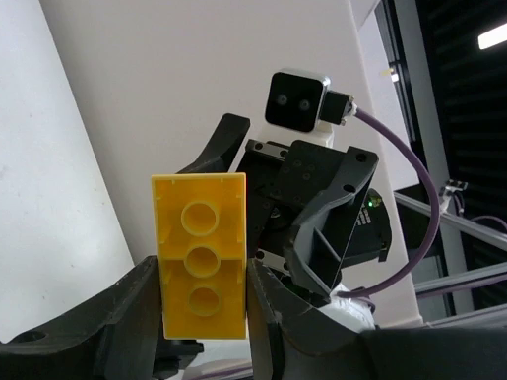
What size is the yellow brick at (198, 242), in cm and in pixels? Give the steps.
Physical size ≈ 6.2 cm
Opposite edges: (198, 174), (198, 338)
Apparent size = 338 − 174 = 164 px
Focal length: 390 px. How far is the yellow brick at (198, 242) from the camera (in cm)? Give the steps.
Depth = focal length × physical size / apparent size = 390 × 6.2 / 164 = 14.7 cm
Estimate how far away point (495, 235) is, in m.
1.15
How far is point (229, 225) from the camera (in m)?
0.14
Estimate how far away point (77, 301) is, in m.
0.54
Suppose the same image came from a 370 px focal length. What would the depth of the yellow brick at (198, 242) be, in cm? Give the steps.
Depth = focal length × physical size / apparent size = 370 × 6.2 / 164 = 14.0 cm
